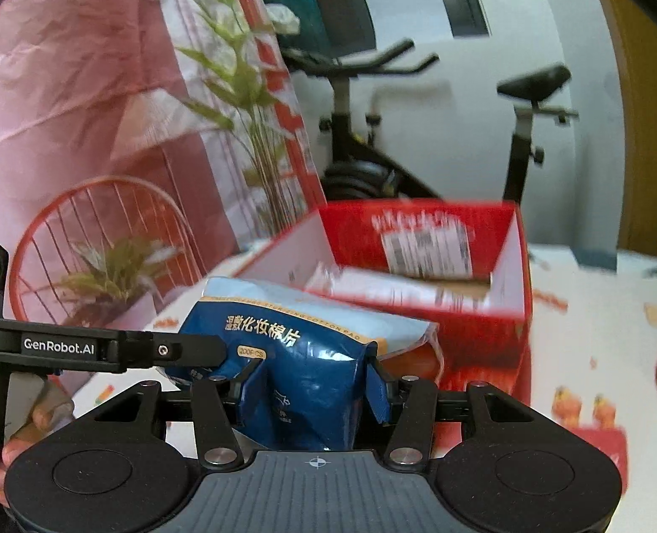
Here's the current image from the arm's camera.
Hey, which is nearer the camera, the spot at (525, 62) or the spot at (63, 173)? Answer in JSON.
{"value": "spot at (63, 173)"}
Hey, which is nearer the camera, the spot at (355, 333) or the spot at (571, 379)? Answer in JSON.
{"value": "spot at (355, 333)"}
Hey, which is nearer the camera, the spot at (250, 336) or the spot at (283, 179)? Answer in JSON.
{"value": "spot at (250, 336)"}
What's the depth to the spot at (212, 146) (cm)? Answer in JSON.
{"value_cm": 64.8}
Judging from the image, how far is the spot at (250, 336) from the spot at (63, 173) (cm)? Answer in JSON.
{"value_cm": 49.2}
